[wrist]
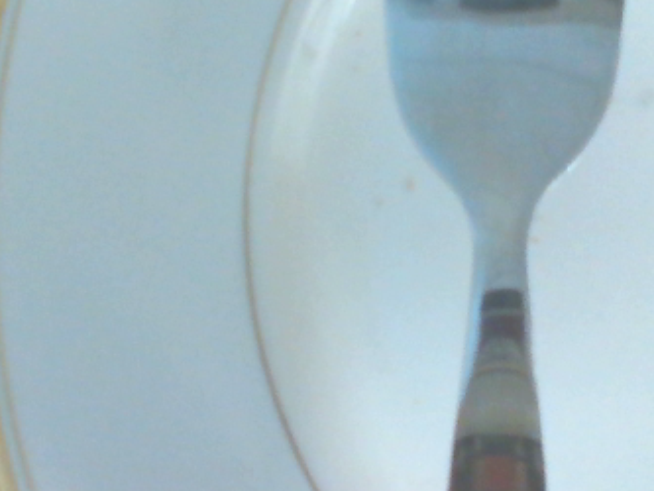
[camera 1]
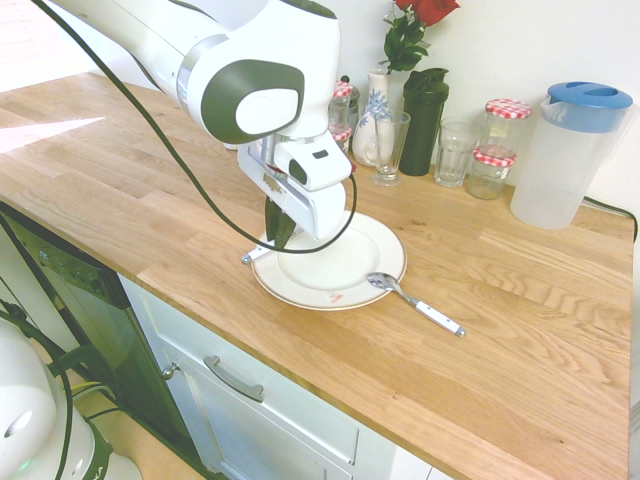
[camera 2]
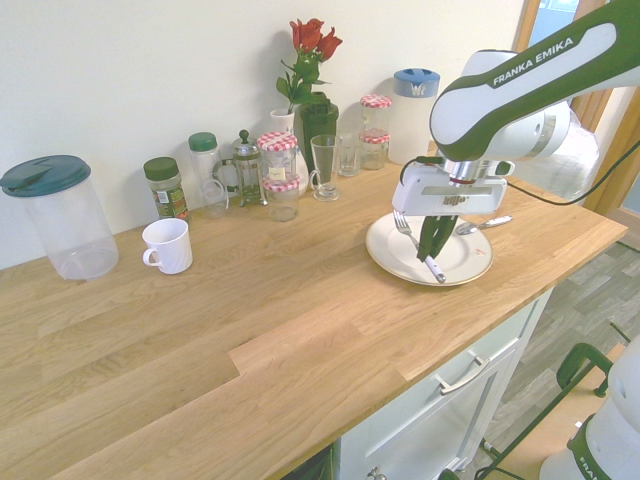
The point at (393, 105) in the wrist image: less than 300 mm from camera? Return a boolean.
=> true
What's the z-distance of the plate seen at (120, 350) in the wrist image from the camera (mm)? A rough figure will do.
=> The depth is 178 mm.
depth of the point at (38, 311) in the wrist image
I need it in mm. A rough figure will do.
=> Roughly 177 mm from the viewpoint.
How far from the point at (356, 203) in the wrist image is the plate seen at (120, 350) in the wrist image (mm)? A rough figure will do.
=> It's about 43 mm.
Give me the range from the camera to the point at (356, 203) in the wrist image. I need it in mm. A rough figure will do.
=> Close to 185 mm.
